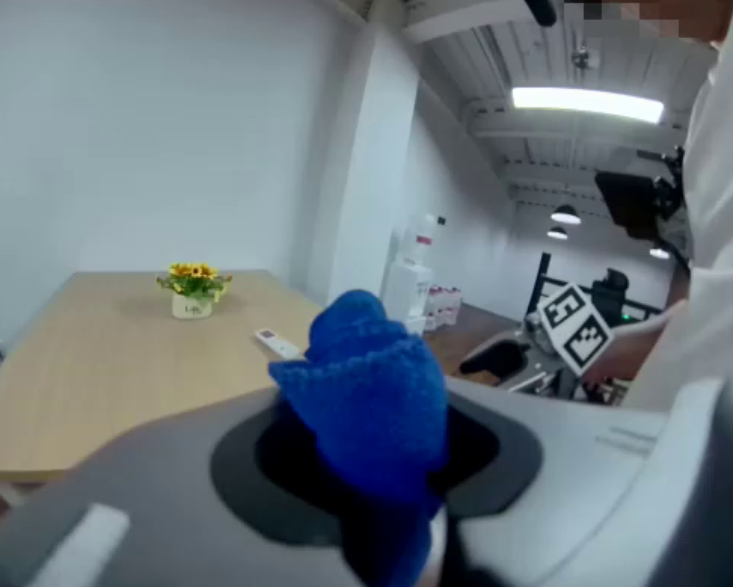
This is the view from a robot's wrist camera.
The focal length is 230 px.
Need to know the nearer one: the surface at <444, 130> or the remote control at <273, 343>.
the remote control at <273, 343>
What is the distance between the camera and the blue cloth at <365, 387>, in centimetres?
7.2 cm
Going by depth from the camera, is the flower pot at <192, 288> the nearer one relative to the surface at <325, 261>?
yes
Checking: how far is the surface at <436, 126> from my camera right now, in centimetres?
196.9 cm
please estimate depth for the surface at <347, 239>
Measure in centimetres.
131.0 cm
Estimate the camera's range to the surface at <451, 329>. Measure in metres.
2.872 m
